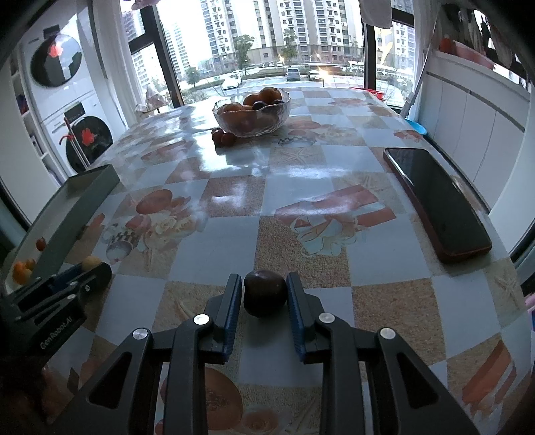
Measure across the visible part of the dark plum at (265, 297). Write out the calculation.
Actual size ~ 2.8 cm
Endpoints: (265, 269), (265, 317)
Size in pixels = 317 - 269 = 48 px
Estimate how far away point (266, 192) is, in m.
0.194
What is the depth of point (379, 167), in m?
0.199
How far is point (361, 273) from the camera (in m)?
0.126
